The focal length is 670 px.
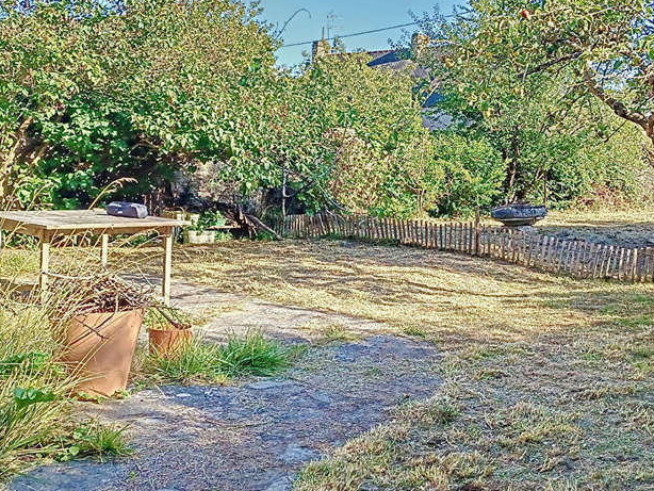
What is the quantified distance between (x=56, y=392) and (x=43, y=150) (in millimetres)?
7638

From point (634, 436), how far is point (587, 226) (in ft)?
33.5

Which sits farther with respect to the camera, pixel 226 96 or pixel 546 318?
pixel 226 96

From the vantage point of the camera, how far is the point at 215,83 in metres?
10.3

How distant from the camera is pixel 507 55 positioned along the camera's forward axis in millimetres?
6233

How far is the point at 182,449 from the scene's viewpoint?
11.1ft

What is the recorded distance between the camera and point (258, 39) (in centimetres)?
1530

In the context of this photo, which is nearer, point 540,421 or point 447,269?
point 540,421

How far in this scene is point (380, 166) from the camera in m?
12.2

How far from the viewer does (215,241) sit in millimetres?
12231

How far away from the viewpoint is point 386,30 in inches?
888

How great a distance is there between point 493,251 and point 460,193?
4024mm

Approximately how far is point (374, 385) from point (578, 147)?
40.9ft

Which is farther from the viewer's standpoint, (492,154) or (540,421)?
(492,154)

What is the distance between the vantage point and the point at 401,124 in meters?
12.6

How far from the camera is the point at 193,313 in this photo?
6.38 meters

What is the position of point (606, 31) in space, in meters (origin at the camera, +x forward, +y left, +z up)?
(5.73, -2.56, 1.96)

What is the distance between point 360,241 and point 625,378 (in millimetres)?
7699

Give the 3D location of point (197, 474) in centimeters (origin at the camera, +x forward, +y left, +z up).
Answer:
(311, 55, -99)

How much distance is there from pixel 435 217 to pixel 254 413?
1014cm

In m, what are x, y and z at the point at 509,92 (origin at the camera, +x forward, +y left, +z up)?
(6.88, -1.96, 1.65)

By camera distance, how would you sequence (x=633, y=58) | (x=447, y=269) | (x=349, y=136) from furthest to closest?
(x=349, y=136), (x=447, y=269), (x=633, y=58)

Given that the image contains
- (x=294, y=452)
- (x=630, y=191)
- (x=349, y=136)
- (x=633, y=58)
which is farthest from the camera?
(x=630, y=191)
